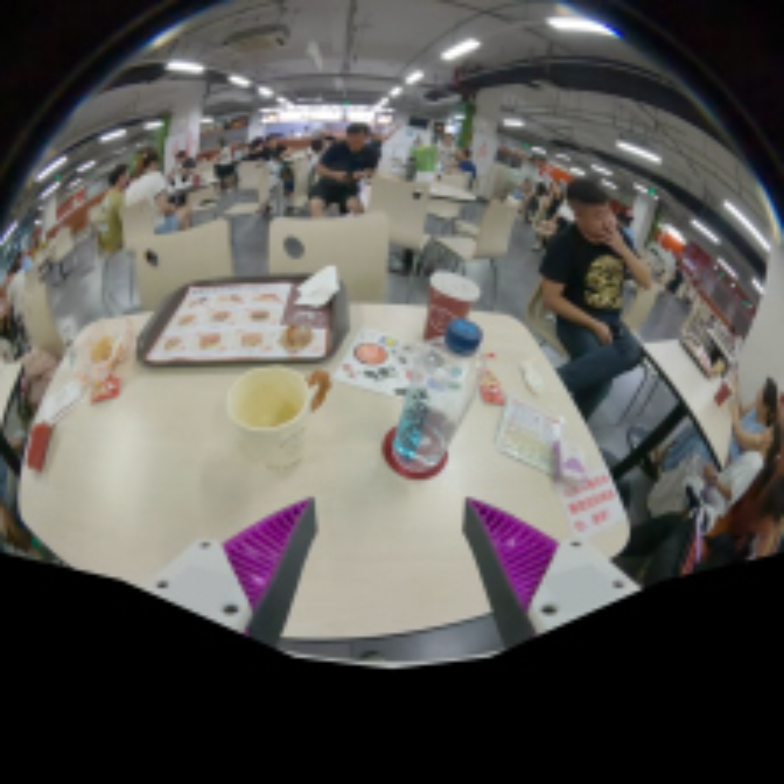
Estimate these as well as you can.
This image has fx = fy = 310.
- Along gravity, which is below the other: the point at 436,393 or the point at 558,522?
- The point at 558,522 is lower.
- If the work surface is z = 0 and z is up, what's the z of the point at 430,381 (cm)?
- Its height is 16.4 cm.
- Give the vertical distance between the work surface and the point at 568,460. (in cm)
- Its height is 2.8 cm.
